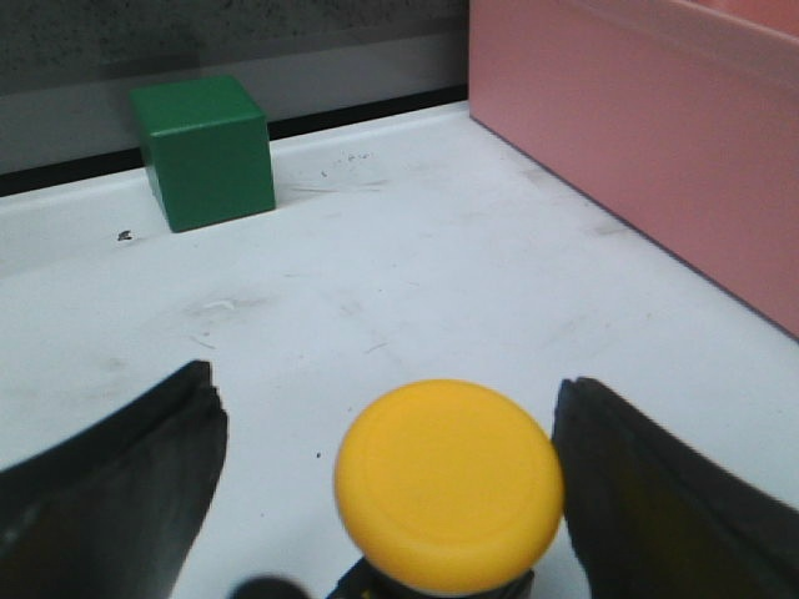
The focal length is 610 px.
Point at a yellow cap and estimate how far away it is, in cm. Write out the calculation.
Position in the image: (451, 481)
Edges: (335, 487), (562, 487)
Size in pixels = 562 - 335 = 227 px
Physical size: about 3.6 cm
Distance = focal length * physical size / size in pixels = 610 * 3.6 / 227 = 9.7 cm
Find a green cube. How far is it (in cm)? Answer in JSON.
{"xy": [204, 136], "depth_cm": 25.3}
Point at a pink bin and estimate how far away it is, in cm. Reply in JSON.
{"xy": [658, 105], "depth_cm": 24.5}
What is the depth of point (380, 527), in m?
0.091
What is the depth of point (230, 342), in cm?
22.3
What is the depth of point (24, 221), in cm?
27.5
